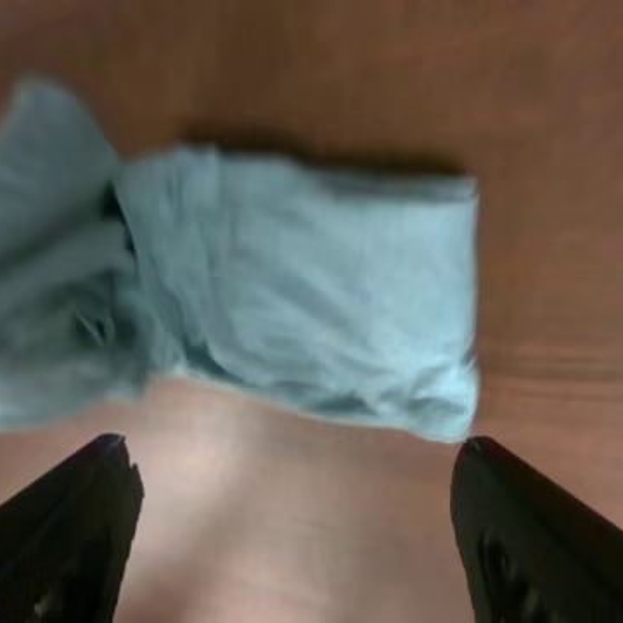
Counting only the direction the gripper points, the cloth at <281, 282> is ahead of the jaw tips by 8 inches.
